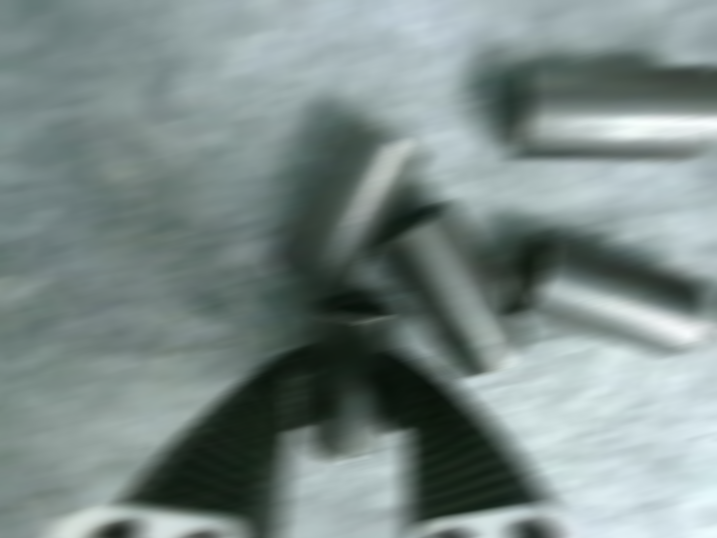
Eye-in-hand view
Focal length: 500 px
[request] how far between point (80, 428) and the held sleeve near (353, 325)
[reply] approx. 82 mm
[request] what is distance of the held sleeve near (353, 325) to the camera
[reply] approx. 102 mm
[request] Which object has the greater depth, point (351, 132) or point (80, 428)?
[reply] point (80, 428)
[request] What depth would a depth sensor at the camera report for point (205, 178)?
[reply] approx. 111 mm
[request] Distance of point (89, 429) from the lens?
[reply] approx. 131 mm
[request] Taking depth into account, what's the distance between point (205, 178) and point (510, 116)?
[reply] approx. 66 mm
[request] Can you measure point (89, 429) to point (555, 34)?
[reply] approx. 143 mm
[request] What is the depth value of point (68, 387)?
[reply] approx. 128 mm
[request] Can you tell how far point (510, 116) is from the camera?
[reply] approx. 102 mm
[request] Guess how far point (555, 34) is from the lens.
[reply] approx. 100 mm
